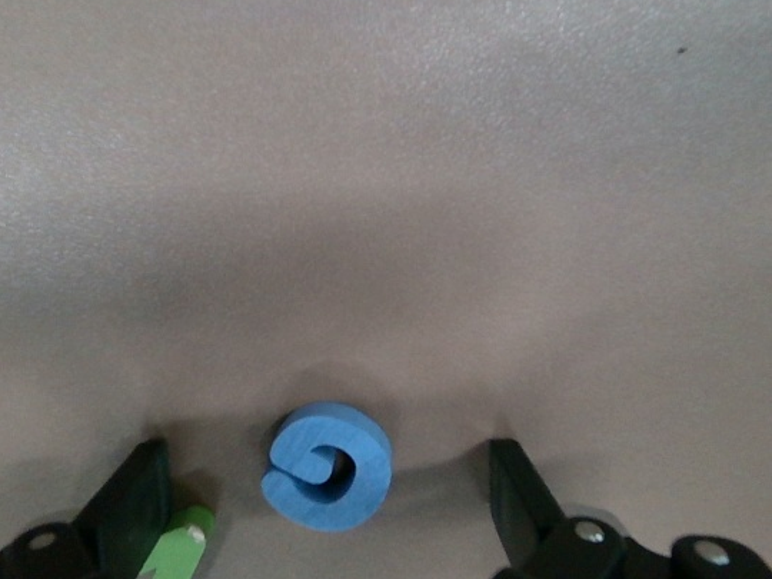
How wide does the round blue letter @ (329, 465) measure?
Around 3.1 cm across.
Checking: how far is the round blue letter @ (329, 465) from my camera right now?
It's about 13.6 cm away.
